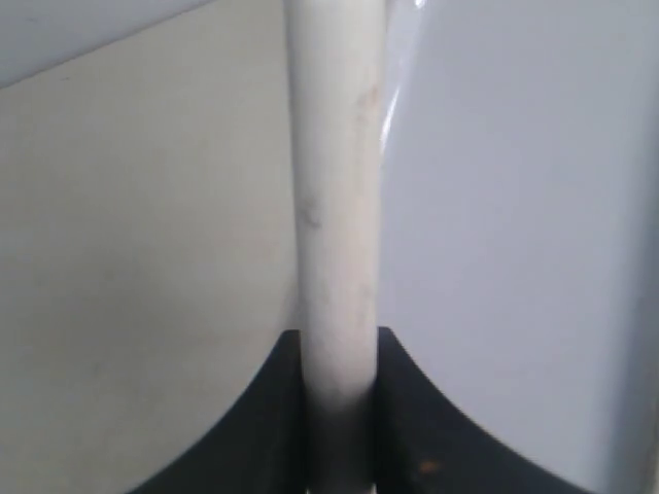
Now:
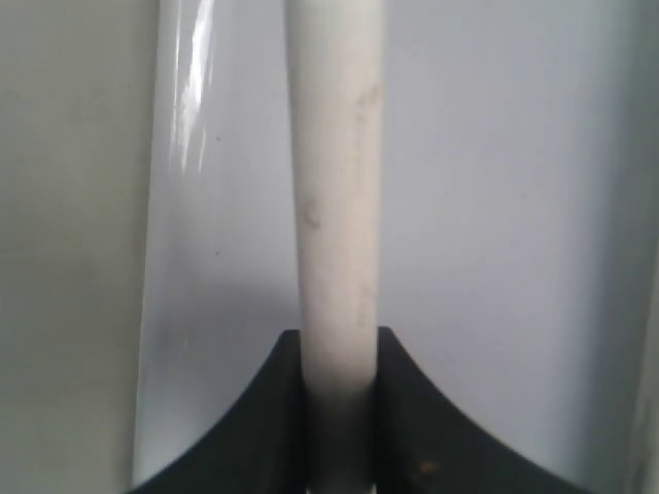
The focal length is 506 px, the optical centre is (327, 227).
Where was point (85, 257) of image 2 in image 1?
[268, 242]
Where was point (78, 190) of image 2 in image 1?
[271, 196]
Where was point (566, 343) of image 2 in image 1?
[616, 310]
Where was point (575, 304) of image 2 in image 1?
[622, 283]
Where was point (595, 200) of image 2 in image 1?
[638, 216]
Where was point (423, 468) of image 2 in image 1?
on the gripper
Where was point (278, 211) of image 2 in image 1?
[418, 215]
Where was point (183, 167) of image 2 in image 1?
hidden
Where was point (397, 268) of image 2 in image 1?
[500, 256]
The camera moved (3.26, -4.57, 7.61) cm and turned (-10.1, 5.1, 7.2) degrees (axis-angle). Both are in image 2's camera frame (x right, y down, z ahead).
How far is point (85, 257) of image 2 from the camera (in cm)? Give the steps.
Match in image 1: (268, 242)
Lens distortion: small
Corrected for the turn = (268, 242) rotated by (10.1, -5.1, -7.2) degrees = (218, 162)
Disparity in x = 218 - 85 = 133 px
Pixels from centre = 218 - 327 = -109 px
Depth = (focal length * move right - pixels from centre * move ahead) / disparity = (506 * 3.26 - (-109) * 7.61) / 133 = (1649.56 - (-829.49)) / 133 = 2479.05 / 133 = 18.6 cm
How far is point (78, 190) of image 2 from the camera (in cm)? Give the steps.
Match in image 1: (271, 196)
Lens distortion: small
Corrected for the turn = (271, 196) rotated by (10.1, -5.1, -7.2) degrees = (213, 114)
Disparity in x = 213 - 78 = 135 px
Pixels from centre = 213 - 327 = -114 px
Depth = (focal length * move right - pixels from centre * move ahead) / disparity = (506 * 3.26 - (-114) * 7.61) / 135 = (1649.56 - (-867.54)) / 135 = 2517.1 / 135 = 18.6 cm
